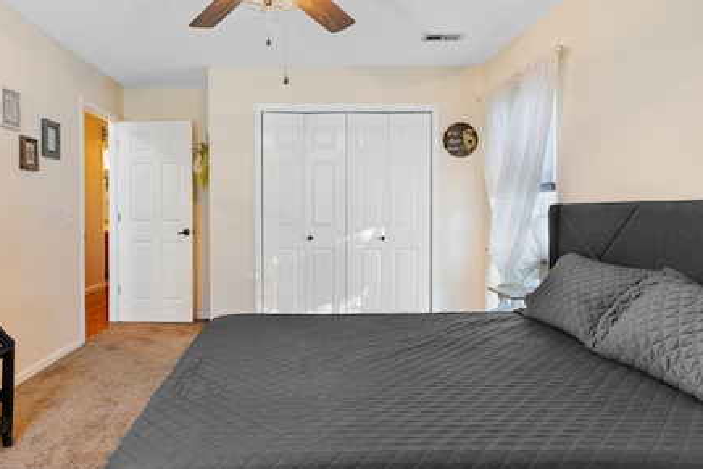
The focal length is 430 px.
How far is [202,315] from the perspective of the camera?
4.38 metres

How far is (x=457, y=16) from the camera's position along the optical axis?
2.92 m

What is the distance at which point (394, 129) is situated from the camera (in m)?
3.95

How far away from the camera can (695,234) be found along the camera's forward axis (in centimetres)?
185

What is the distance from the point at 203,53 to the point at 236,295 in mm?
2112

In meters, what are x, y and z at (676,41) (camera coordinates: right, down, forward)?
(1.38, -0.84, 1.99)

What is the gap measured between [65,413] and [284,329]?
1516mm

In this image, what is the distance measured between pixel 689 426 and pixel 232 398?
3.77ft

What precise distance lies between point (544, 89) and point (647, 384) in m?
2.03

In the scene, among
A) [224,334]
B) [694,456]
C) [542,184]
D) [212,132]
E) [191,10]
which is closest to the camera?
[694,456]

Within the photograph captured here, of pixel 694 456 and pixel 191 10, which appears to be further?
pixel 191 10

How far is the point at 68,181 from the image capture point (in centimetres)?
322

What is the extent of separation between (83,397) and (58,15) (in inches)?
96.6

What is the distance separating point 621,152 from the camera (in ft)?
7.74

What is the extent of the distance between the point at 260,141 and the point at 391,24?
59.0 inches

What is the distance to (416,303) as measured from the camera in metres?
4.04

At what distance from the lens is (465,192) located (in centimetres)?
402

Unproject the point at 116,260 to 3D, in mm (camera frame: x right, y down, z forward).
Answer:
(-2391, 255, 4144)

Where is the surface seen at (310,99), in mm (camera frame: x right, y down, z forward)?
(-394, -1241, 3850)

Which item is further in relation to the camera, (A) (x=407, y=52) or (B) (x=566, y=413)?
(A) (x=407, y=52)

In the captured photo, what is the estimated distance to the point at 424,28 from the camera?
10.1 ft

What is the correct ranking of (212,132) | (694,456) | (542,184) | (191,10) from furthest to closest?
(212,132) → (542,184) → (191,10) → (694,456)

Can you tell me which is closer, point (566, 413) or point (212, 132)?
point (566, 413)
